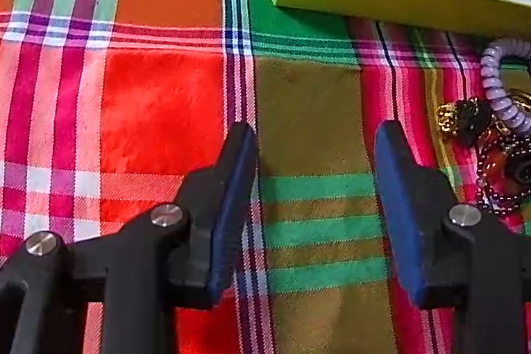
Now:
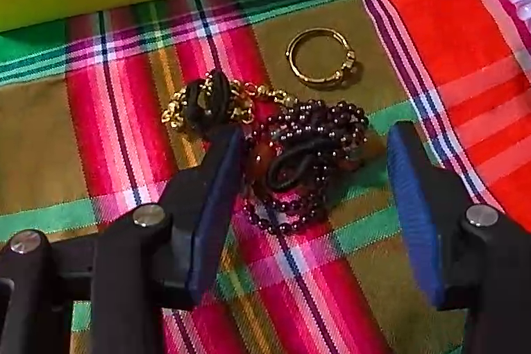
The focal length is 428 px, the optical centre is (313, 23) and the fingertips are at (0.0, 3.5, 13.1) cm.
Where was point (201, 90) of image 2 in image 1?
[465, 109]
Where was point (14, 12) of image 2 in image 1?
out of view
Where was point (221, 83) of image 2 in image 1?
[486, 108]
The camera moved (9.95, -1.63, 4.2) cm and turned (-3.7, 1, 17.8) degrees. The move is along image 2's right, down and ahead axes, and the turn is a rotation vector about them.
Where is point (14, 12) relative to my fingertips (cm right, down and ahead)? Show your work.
In image 1: out of view, so can't triangulate
Depth ≈ 12.5 cm
Right of the camera ≈ -10.6 cm
Down from the camera ≈ -0.4 cm
From the fingertips = (right, down, depth) − fingertips = (-10.6, -0.4, 12.5) − (0.0, 3.5, 13.1) = (-10.6, -3.9, -0.6) cm
Would the fingertips close on that exact spot? no
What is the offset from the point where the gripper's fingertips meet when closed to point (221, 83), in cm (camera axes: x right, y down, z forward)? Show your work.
In image 1: (486, 108)
Lens distortion: large, but it mostly cancels out here
Without the rotation = (486, 108) rotated by (3.7, -1, -17.8) degrees = (490, 25)
Disparity in x = 490 − 221 = 269 px
Pixels from centre = 490 − 313 = 177 px
Depth = (focal length × move right − pixels from centre × move ahead) ÷ disparity = (428 × 9.95 − 177 × 4.2) ÷ 269 = (4258.6 − 743.4) ÷ 269 = 3515.2 ÷ 269 = 13.1 cm
Right of the camera = (x − centre x) × depth ÷ focal length = (221 − 313) × 13.1 ÷ 428 = -2.8 cm
Down from the camera = (y − centre y) × depth ÷ focal length = (83 − 23) × 13.1 ÷ 428 = 1.8 cm
From the fingertips = (right, down, depth) − fingertips = (-2.8, 1.8, 13.1) − (0.0, 3.5, 13.1) = (-2.8, -1.7, 0.0) cm
Would the fingertips close on that exact spot? maybe
